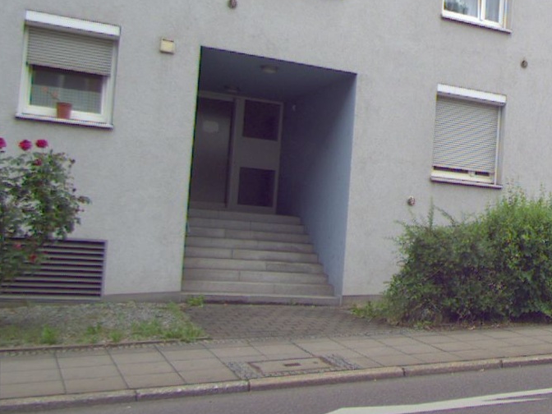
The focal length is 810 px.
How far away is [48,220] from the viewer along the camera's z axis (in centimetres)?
1031

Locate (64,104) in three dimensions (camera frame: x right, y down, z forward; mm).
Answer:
(-2816, -1367, 12323)

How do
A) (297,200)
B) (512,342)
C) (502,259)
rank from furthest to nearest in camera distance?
(297,200), (502,259), (512,342)

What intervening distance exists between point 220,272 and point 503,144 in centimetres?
537

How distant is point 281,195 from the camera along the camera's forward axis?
16.5m

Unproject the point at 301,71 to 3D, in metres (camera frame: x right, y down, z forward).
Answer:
(0.47, -2.23, 14.26)

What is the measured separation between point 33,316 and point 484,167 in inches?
302

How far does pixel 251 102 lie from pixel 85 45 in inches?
276

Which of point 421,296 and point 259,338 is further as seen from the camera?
point 421,296

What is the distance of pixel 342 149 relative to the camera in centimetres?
1341

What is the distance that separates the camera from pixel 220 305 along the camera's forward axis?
478 inches

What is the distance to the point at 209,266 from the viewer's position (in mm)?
13373

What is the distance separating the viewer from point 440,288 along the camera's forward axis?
1132cm

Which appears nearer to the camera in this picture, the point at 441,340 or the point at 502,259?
the point at 441,340

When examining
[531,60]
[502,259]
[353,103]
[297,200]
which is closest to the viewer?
[502,259]

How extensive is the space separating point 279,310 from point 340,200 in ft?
7.56

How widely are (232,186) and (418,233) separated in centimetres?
650

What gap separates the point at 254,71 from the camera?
14.7m

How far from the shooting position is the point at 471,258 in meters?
11.0

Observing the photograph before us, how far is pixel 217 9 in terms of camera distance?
12703 millimetres

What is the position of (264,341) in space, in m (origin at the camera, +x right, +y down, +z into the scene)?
(-0.10, 1.48, 9.57)

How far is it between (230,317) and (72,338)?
2136 millimetres

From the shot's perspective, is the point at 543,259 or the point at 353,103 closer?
the point at 543,259
